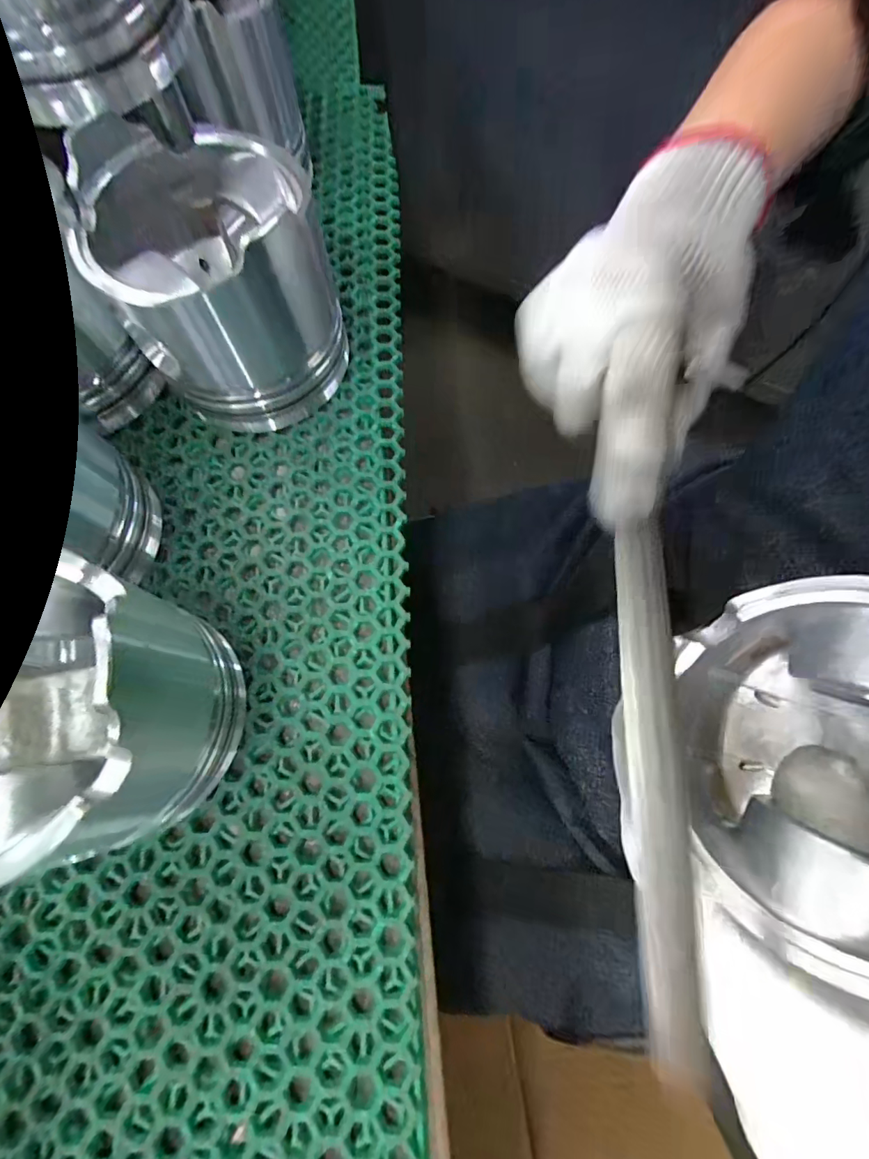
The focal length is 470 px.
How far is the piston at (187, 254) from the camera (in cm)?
21.2
